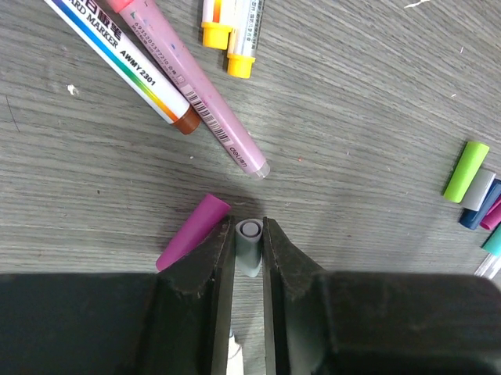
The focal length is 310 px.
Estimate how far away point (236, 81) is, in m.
0.124
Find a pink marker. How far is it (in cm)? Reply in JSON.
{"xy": [143, 16], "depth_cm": 9.3}
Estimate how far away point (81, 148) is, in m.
0.111
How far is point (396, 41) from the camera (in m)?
0.146
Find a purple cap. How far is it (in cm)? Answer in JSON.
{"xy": [211, 210], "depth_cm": 12.9}
